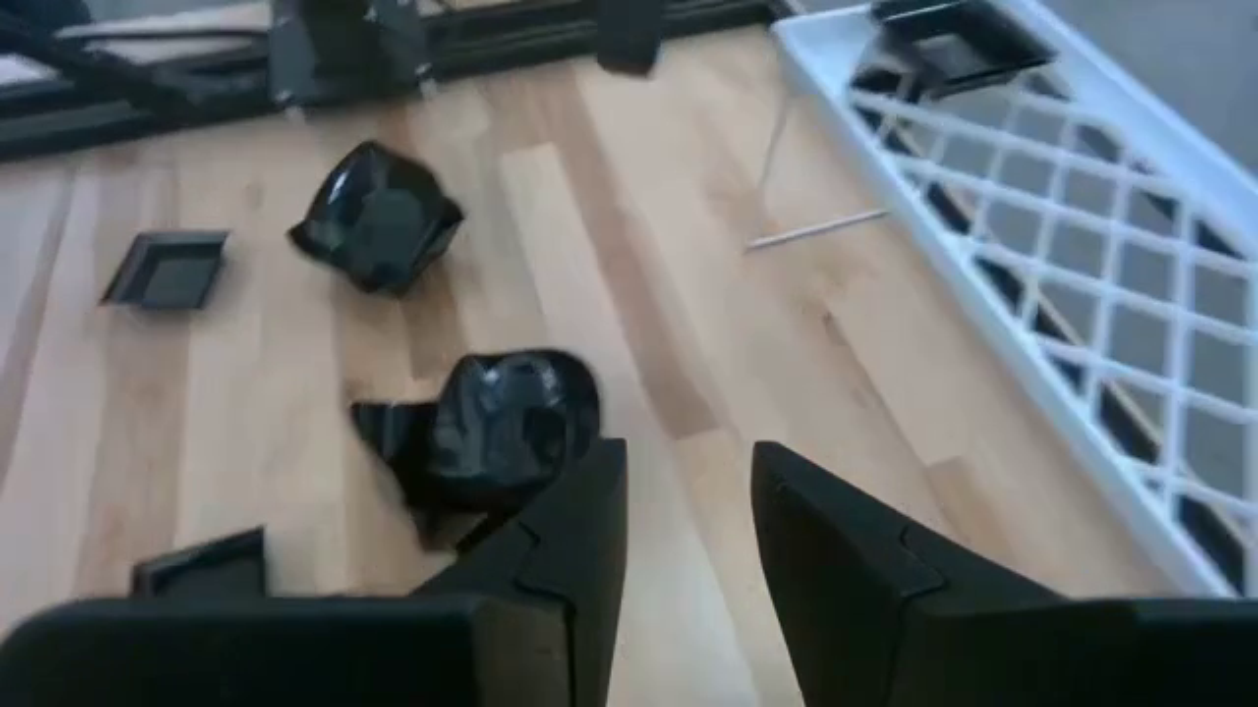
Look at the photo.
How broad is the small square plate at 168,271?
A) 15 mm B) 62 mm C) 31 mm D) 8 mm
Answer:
B
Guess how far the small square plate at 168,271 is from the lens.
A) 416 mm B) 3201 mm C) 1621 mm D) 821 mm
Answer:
A
